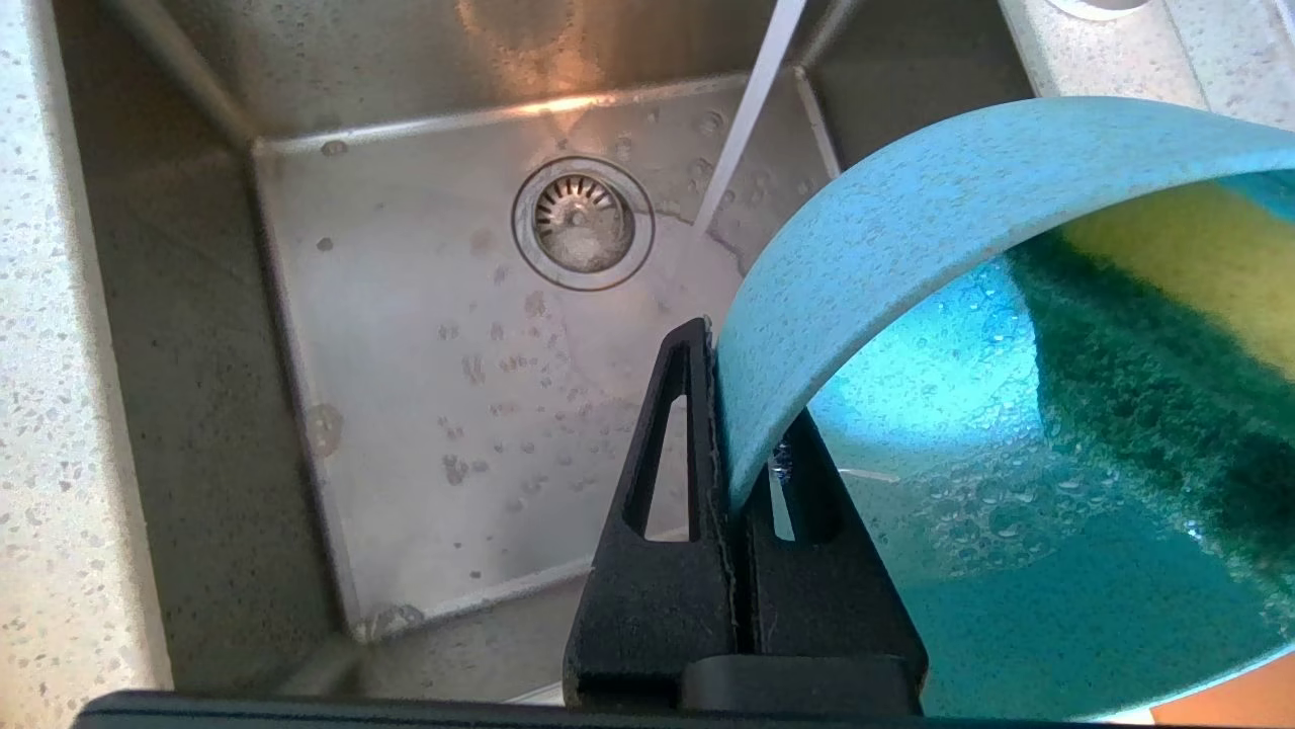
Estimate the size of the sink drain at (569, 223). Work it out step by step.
Real size ≈ 11.2 cm
Endpoints: (513, 223), (653, 223)
Size in the image = 653 − 513 = 140 px
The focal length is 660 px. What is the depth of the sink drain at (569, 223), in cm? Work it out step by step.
Distance from the camera = focal length × real size / size in the image = 660 × 11.2 / 140 = 52.8 cm
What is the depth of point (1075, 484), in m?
0.177
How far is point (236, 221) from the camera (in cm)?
41.8
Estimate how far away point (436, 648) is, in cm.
41.9
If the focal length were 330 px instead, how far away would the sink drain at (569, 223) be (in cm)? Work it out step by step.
Distance from the camera = focal length × real size / size in the image = 330 × 11.2 / 140 = 26.4 cm
